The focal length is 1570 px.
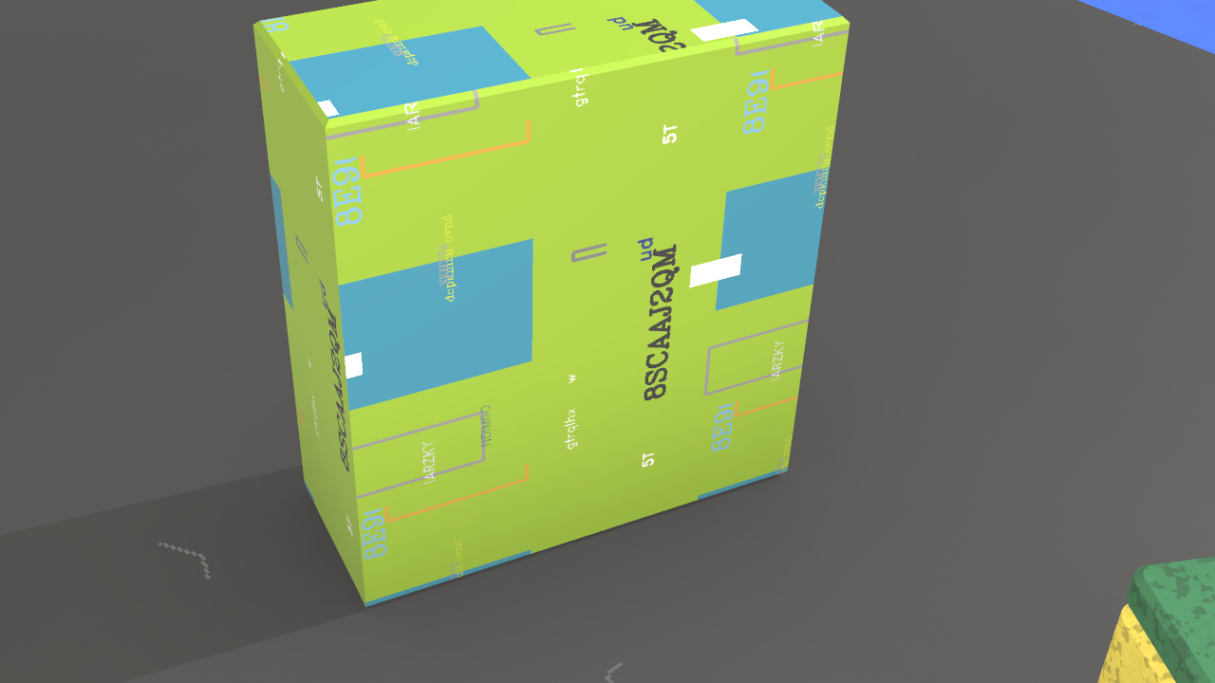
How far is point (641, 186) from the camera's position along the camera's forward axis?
0.22m

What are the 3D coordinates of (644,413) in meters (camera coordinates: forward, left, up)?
(0.246, -0.006, -0.011)

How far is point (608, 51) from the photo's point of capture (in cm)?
20.8

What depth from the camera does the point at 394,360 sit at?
21.7cm

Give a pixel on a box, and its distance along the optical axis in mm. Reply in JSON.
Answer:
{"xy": [542, 261], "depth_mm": 219}

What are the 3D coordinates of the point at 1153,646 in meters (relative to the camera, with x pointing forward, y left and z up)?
(0.203, -0.070, -0.039)

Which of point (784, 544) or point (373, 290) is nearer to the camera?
point (373, 290)

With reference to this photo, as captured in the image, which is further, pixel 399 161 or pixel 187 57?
pixel 187 57

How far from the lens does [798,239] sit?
23.9cm

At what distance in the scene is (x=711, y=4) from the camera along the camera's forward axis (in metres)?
0.22

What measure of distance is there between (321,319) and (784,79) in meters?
0.07

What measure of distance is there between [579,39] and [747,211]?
1.50 inches

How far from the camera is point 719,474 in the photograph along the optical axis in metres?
0.26

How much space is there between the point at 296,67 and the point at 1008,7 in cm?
27.1

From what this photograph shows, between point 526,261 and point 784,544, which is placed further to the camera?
point 784,544

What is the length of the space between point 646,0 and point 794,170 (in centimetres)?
3.3

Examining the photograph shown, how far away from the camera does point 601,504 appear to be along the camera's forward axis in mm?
253

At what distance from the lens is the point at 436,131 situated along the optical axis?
199mm
